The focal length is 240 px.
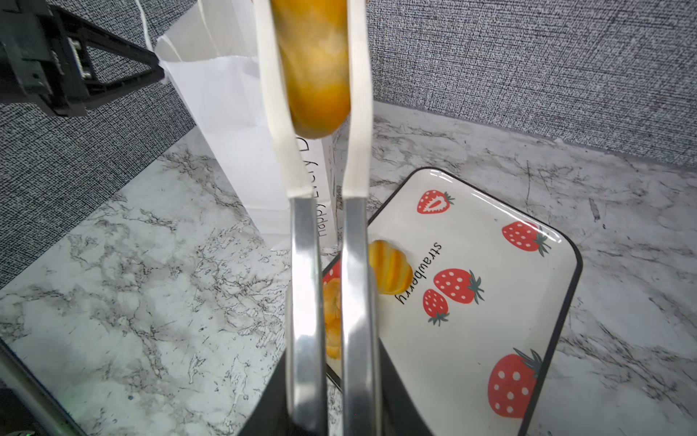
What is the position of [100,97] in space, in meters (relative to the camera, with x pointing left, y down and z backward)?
(0.206, -0.091, -0.212)

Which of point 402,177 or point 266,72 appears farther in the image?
point 402,177

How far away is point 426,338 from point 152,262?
1.409ft

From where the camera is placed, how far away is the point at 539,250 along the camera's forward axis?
0.362m

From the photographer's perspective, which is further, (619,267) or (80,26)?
(619,267)

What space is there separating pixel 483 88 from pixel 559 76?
12.2 cm

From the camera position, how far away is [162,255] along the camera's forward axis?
405 millimetres

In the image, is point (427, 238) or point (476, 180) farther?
point (476, 180)

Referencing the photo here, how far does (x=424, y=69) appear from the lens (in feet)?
1.813

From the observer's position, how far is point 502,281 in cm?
34.1

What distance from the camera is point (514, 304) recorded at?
12.74 inches

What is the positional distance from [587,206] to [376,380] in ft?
1.736

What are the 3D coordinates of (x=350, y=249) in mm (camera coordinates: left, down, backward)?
(-3, 10, -66)

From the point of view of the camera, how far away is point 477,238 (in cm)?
37.9

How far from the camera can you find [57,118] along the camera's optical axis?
44.1cm

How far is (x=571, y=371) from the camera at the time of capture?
28.2cm

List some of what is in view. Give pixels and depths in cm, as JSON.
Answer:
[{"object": "smooth glazed tray", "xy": [434, 359], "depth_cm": 29.5}]

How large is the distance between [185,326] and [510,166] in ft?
1.961
